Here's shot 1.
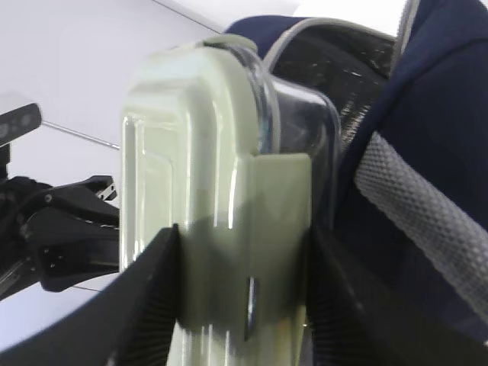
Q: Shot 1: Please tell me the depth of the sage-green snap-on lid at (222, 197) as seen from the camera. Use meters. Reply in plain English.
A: About 0.099 meters.
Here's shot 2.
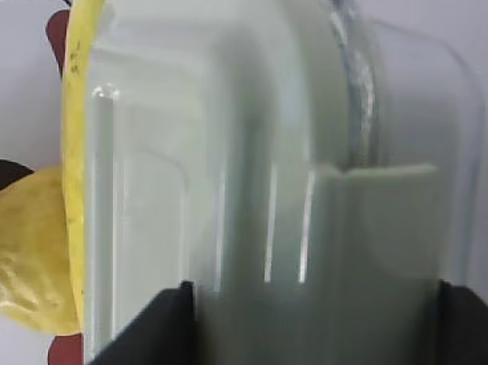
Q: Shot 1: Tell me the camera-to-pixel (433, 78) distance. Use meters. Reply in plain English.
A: Maybe 0.122 meters.
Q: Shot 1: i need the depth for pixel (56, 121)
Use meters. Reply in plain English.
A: Its depth is about 0.986 meters.
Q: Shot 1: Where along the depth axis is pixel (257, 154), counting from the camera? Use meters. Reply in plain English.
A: Approximately 0.098 meters.
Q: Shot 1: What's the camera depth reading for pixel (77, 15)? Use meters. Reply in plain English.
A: I'd say 0.945 meters.
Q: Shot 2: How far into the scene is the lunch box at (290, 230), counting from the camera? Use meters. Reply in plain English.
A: 0.093 meters from the camera.
